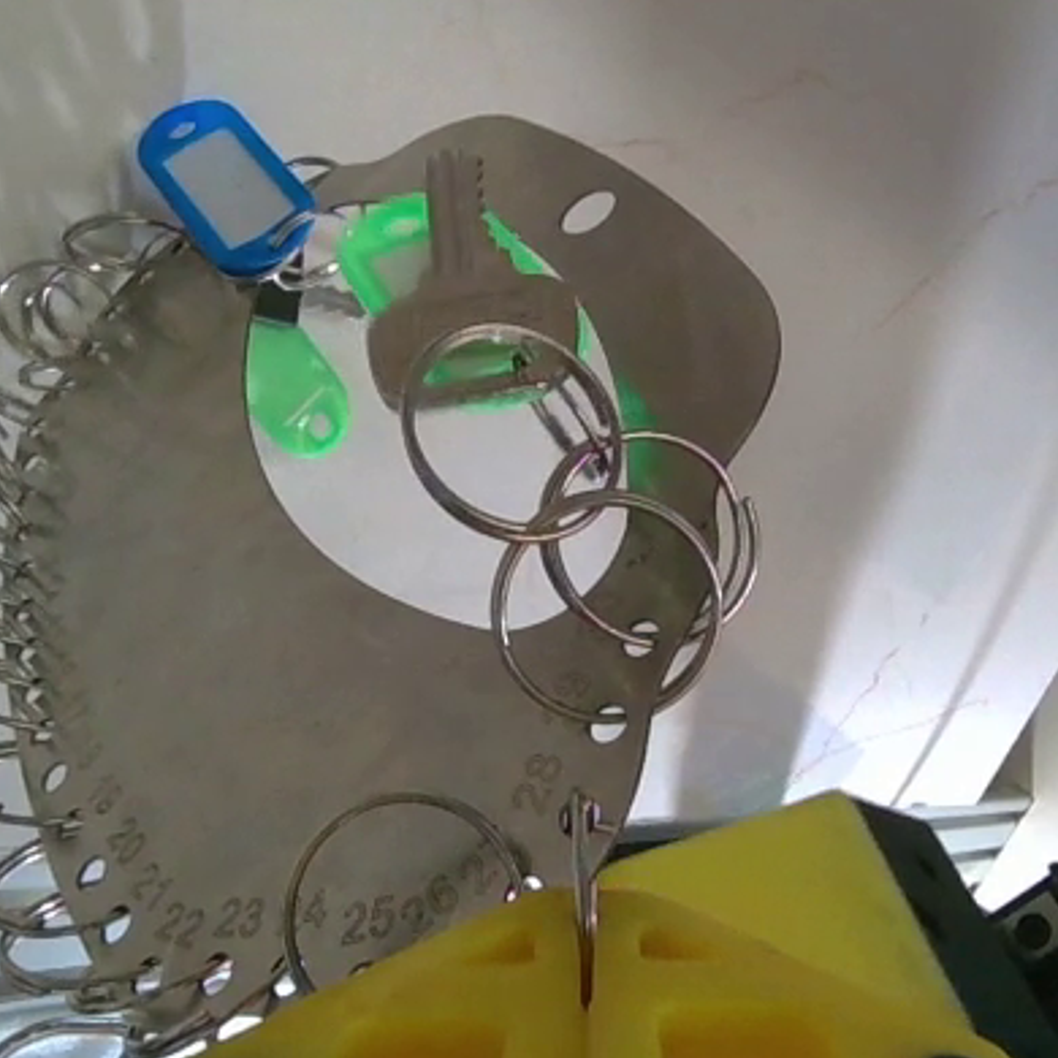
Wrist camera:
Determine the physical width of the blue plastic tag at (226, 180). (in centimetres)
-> 2.2 cm
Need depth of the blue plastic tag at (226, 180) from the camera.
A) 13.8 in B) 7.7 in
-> B
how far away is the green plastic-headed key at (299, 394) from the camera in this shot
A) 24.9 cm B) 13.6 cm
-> A
